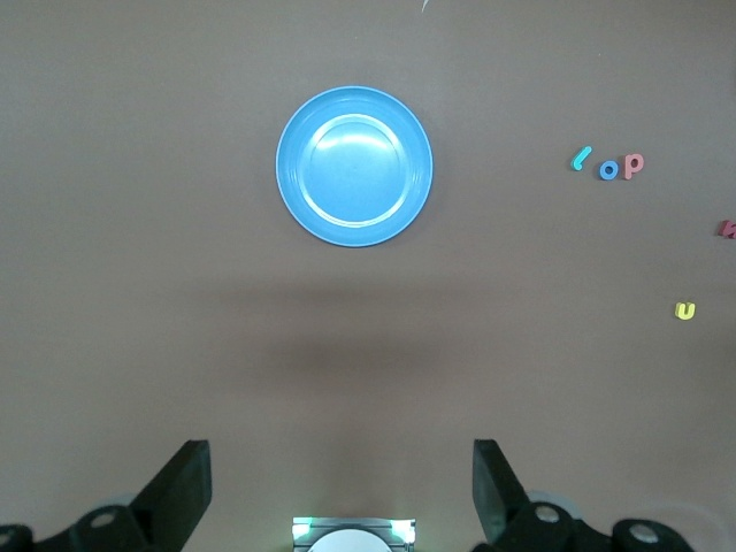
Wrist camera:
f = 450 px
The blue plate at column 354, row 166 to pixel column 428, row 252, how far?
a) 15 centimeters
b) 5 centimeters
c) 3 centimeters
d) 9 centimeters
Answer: a) 15 centimeters
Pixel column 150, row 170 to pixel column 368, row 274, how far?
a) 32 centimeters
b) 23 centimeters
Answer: a) 32 centimeters
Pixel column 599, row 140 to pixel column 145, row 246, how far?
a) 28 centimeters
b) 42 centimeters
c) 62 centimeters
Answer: c) 62 centimeters
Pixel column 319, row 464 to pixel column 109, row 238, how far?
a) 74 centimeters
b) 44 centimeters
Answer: b) 44 centimeters
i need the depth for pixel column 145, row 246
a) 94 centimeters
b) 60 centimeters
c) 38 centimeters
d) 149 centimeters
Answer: b) 60 centimeters
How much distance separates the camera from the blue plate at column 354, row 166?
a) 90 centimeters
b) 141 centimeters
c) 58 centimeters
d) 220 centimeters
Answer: c) 58 centimeters
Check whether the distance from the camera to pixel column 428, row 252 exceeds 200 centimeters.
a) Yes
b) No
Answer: b) No
